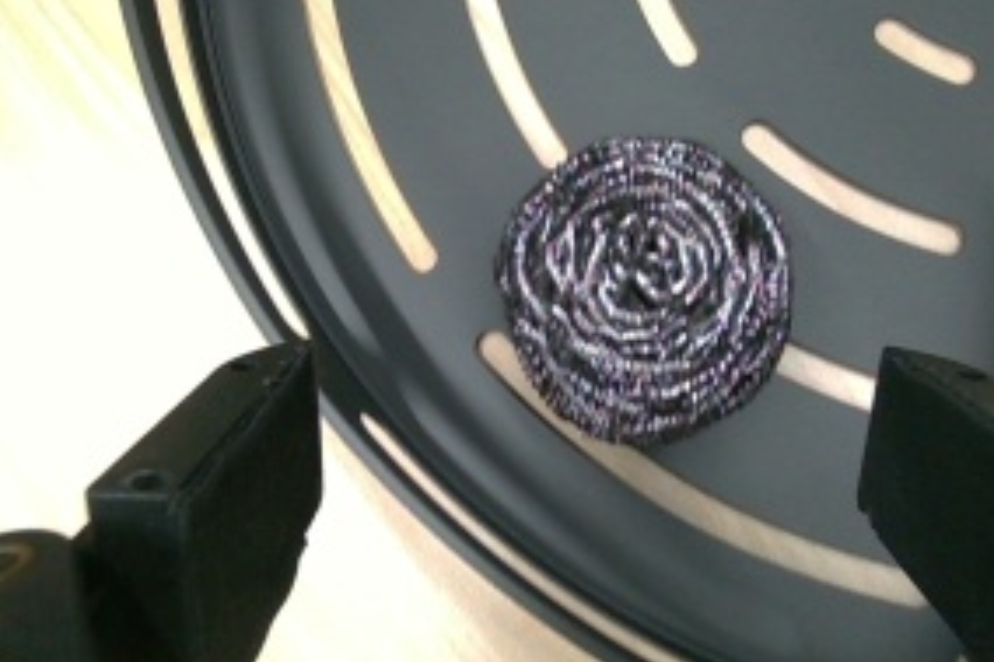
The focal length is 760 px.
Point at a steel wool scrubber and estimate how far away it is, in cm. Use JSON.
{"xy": [649, 285], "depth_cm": 14.3}
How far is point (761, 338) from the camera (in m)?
0.15
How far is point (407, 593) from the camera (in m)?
0.18
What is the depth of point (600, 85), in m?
0.19
